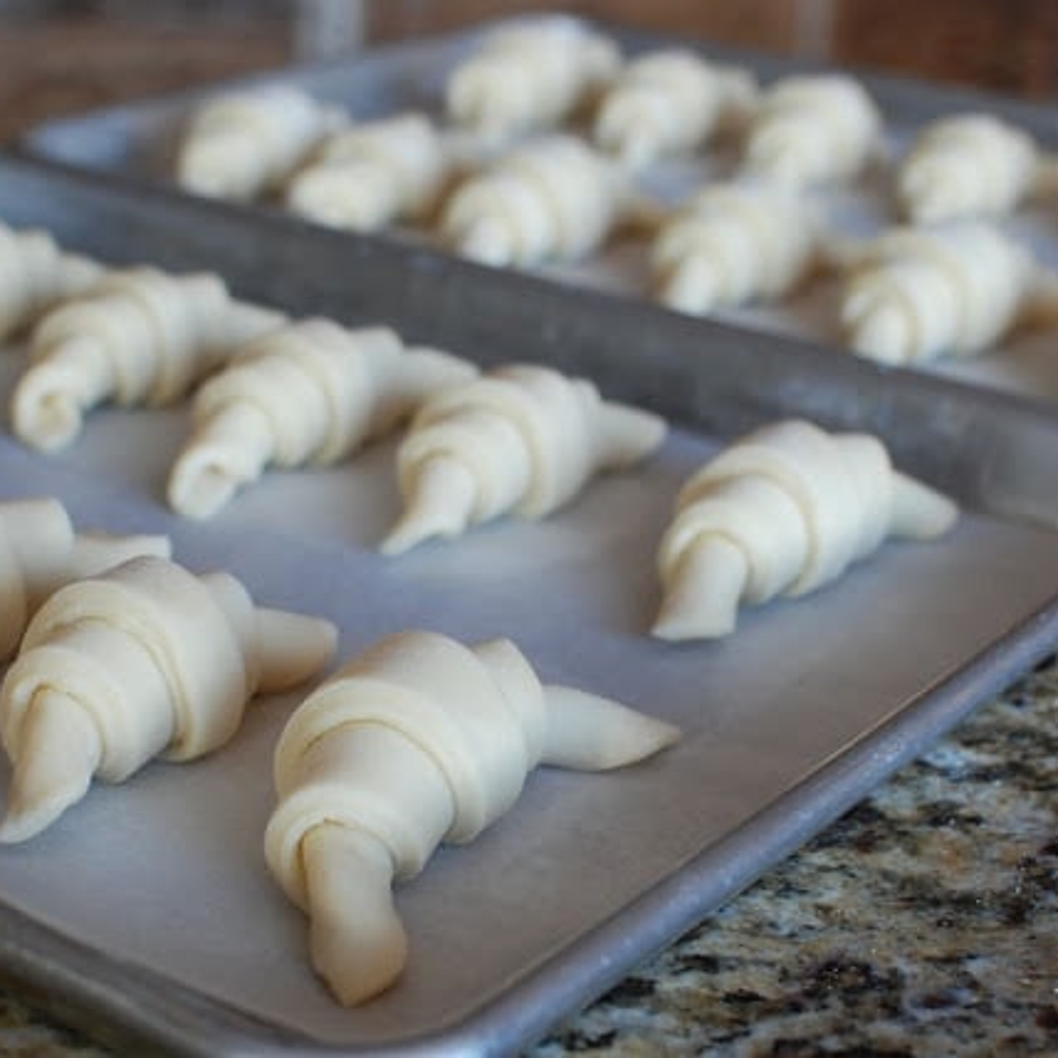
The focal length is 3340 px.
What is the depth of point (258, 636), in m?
0.739
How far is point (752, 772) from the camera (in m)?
0.715
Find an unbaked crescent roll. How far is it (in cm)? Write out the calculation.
Position in the image: (418, 779)
Endpoints: (290, 893), (537, 681)
Apparent size = √((537 − 290)² + (893 − 681)²) = 326 px
Physical size ≈ 6.5 cm
Distance = focal length × physical size / apparent size = 3340 × 6.5 / 326 = 66.6 cm
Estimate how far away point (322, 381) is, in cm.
86.8
